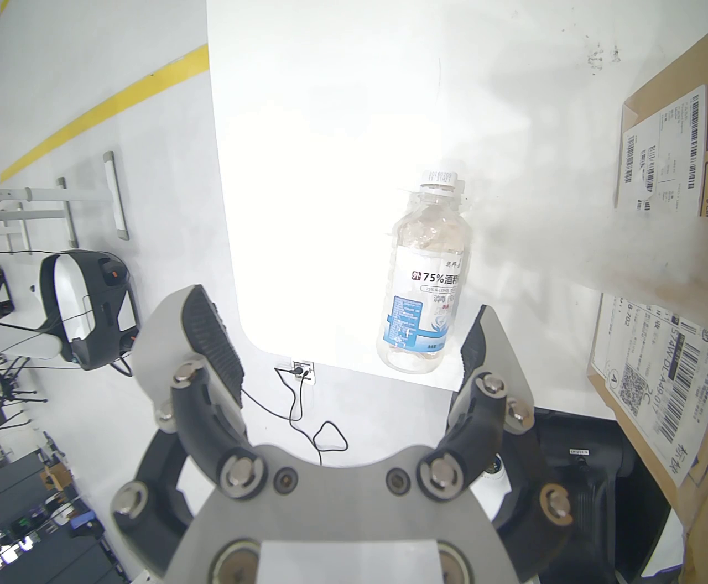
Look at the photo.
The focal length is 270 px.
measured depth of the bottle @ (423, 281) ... 22cm
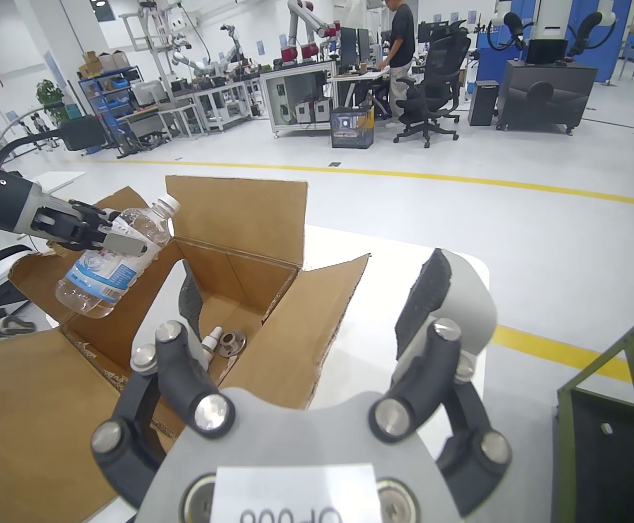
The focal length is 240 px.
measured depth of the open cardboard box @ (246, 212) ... 36cm
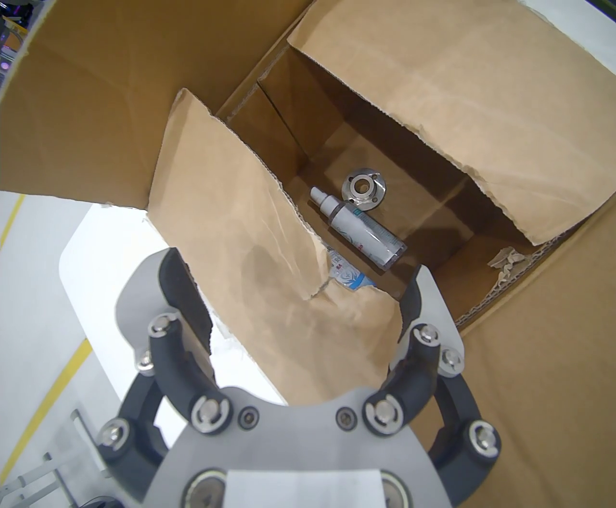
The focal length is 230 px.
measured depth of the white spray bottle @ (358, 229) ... 27cm
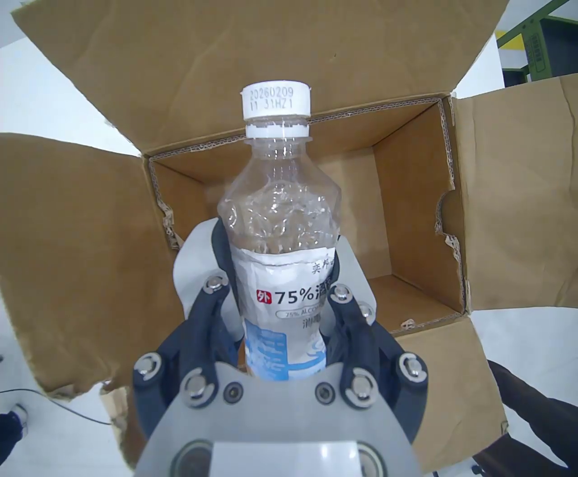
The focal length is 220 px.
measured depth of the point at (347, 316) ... 8cm
